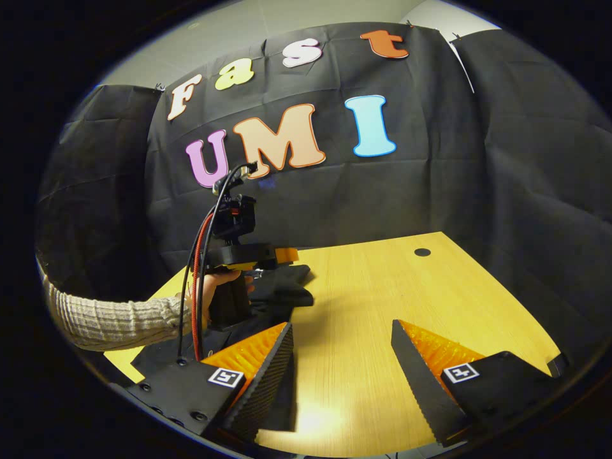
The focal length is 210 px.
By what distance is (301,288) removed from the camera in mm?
525

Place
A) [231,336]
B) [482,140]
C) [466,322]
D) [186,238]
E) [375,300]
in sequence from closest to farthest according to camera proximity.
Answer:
[466,322], [231,336], [375,300], [482,140], [186,238]

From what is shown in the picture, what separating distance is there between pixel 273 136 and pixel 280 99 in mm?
200

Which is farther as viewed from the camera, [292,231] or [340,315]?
[292,231]

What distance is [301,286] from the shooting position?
0.57m

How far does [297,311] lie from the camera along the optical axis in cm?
46.2

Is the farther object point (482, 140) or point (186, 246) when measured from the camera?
point (186, 246)

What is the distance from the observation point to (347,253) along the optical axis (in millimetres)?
716

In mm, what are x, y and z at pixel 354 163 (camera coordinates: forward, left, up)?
(760, -180, 293)

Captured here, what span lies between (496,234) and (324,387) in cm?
94.9

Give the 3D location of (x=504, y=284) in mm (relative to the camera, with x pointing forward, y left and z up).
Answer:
(612, -913, -262)

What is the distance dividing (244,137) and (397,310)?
3.047 feet

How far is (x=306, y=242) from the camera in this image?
92.6cm

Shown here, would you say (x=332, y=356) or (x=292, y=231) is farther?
(x=292, y=231)

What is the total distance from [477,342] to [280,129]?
38.86 inches

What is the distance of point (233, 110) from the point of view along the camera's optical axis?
79.7 cm

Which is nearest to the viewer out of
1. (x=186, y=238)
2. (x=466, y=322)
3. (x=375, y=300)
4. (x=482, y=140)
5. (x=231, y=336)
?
(x=466, y=322)

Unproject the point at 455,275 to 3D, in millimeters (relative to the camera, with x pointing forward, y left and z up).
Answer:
(442, -394, -129)

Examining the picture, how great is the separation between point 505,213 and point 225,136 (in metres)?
1.29

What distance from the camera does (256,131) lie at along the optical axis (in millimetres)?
806

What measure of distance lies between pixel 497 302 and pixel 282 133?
0.96 metres

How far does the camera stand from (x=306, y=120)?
74.5cm

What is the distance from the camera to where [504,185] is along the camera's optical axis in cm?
54.4
